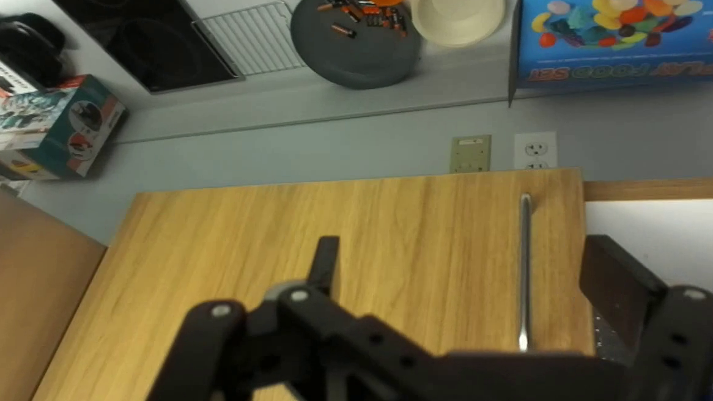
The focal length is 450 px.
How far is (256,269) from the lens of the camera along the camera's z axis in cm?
39.2

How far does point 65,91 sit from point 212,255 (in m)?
1.108

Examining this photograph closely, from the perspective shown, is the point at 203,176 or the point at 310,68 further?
the point at 203,176

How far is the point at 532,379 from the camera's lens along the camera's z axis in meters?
0.088

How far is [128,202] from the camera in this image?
44.85 inches

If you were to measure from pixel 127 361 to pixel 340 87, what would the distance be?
2.433ft

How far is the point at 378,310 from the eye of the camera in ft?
1.075

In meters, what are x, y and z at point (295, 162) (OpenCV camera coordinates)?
(-0.129, -0.082, 0.960)

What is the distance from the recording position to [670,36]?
1.845 feet

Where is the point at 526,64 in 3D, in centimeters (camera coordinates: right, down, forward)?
(24.9, -20.0, 64.9)

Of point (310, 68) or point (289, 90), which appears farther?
point (289, 90)

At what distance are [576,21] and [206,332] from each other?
0.624 meters

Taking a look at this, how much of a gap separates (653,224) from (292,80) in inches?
33.80

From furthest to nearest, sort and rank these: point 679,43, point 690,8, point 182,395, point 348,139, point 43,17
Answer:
point 43,17
point 348,139
point 679,43
point 690,8
point 182,395

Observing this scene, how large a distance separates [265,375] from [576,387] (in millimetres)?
73

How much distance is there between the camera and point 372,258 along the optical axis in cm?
35.2

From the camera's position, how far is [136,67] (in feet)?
3.725

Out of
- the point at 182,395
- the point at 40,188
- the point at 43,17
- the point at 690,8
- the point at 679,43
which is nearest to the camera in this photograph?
the point at 182,395

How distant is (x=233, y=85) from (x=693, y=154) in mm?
951

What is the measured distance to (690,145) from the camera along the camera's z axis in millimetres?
646

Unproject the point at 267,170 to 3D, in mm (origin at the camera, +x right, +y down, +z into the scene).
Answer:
(-193, -65, 984)

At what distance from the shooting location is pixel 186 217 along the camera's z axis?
46.3cm
